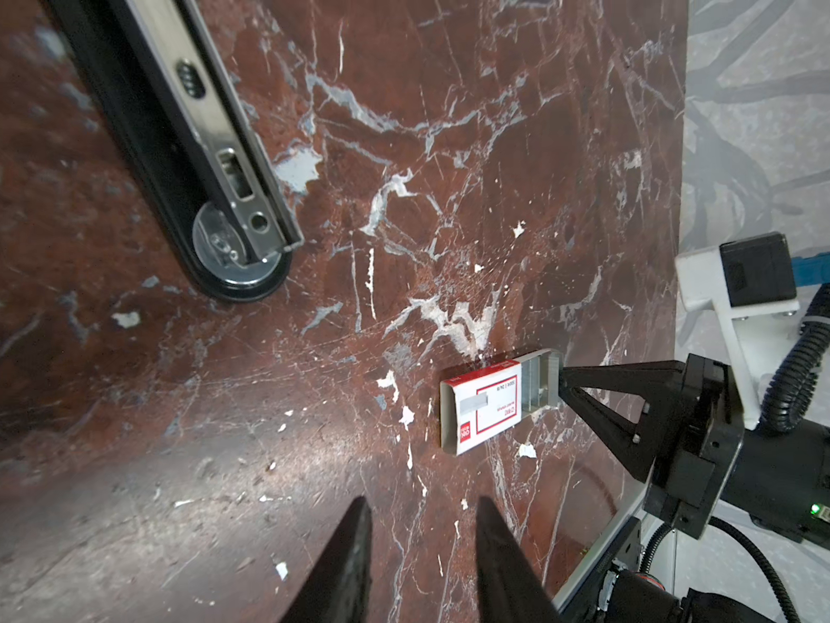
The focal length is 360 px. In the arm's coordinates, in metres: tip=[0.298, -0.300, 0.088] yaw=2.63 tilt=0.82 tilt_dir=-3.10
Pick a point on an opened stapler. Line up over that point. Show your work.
Opened stapler: pixel (203, 148)
Going straight down, the gripper lands at: (295, 433)
Offset right in the image ≈ -0.037 m
Offset up in the image ≈ 0.094 m
Image right, in the arm's axes = (cos(yaw), sin(yaw)) = (cos(2.63), sin(2.63)) = (-0.872, 0.490)
Image up, in the arm's axes = (-sin(yaw), cos(yaw)) = (-0.490, -0.872)
Move = offset right · image right + offset up · image up = -0.037 · (-0.872, 0.490) + 0.094 · (-0.490, -0.872) = (-0.014, -0.100) m
Target = tip + move = (0.298, -0.300) + (-0.014, -0.100) = (0.284, -0.400) m
Distance to move = √((-0.014)² + (-0.100)²) = 0.101 m
Lined up already (within 0.02 m)? 0.101 ≥ 0.02, so no
